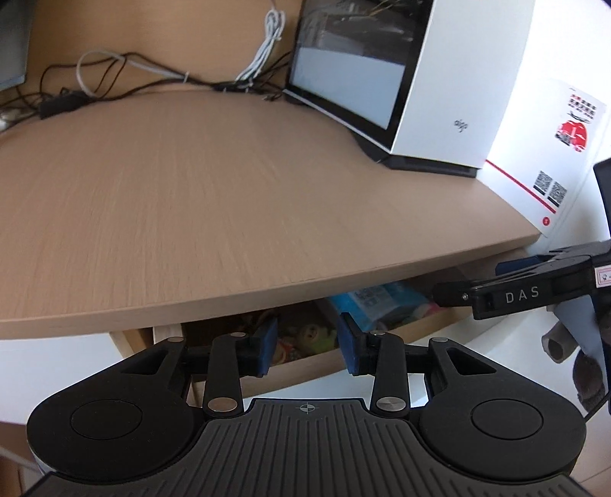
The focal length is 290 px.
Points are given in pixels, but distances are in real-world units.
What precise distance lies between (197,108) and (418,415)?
453mm

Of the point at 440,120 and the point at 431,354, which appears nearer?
the point at 431,354

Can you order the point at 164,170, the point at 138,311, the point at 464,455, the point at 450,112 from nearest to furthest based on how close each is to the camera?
the point at 464,455 → the point at 138,311 → the point at 164,170 → the point at 450,112

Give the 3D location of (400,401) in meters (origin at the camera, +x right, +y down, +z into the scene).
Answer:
(0.021, 0.036, 0.065)

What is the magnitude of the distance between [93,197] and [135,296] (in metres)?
0.11

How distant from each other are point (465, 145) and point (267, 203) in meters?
0.28

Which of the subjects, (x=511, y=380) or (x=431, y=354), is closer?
(x=511, y=380)

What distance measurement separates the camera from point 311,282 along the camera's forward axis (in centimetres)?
15.1

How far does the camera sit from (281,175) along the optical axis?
23.5 cm

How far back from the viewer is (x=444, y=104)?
0.27 metres

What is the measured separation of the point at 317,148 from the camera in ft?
1.01

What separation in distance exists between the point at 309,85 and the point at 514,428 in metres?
0.49

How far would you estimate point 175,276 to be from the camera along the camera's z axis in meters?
0.13

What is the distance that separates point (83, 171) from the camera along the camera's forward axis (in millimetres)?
185

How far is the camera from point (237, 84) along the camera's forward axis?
0.49 meters

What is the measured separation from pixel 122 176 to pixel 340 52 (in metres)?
0.32

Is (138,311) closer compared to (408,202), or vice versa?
(138,311)

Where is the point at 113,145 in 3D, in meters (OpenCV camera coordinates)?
(-0.209, -0.117, 0.231)

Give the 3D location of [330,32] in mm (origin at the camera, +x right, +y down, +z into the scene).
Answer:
(21, -338, 340)

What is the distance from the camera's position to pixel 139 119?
0.30m

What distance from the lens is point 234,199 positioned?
0.19 metres

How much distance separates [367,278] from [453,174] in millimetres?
269

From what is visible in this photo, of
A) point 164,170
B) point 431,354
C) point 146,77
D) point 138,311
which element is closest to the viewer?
point 431,354
